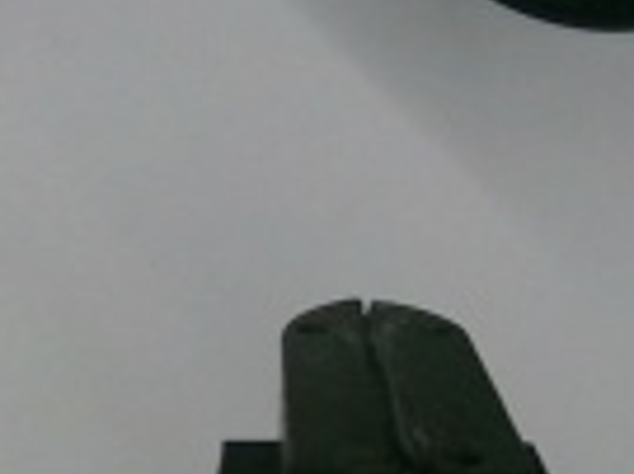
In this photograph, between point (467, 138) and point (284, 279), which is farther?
point (467, 138)

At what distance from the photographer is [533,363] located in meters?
0.194

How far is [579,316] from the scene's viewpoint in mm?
202

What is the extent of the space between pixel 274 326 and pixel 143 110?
0.062 meters

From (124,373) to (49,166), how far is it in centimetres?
5.2

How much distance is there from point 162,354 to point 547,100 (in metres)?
0.110

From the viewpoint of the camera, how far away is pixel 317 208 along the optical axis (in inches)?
8.35

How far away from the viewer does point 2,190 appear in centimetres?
20.7

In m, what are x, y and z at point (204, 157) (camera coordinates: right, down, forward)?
(-0.024, -0.017, 0.218)

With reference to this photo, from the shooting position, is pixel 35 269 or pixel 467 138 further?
pixel 467 138

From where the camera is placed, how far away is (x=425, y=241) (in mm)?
210

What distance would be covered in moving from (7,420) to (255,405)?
44mm

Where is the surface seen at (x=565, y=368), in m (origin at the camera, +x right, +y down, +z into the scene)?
(0.047, 0.025, 0.195)

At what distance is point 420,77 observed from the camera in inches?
9.42

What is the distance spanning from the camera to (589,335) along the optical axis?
0.656 feet

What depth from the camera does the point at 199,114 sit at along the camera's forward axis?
226mm

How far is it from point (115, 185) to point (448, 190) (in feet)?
0.229

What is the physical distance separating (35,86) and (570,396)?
0.131m

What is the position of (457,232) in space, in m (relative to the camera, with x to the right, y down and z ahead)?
(0.029, -0.001, 0.213)

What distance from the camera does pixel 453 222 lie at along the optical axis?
21.4 cm
